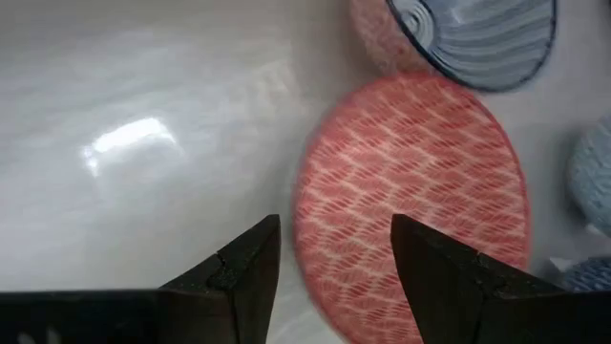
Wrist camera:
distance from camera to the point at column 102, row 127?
0.152 metres
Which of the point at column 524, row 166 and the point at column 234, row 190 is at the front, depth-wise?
the point at column 234, row 190
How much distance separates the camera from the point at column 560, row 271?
0.230 metres
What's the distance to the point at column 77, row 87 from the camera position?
0.150 metres
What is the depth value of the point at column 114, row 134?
0.153 metres
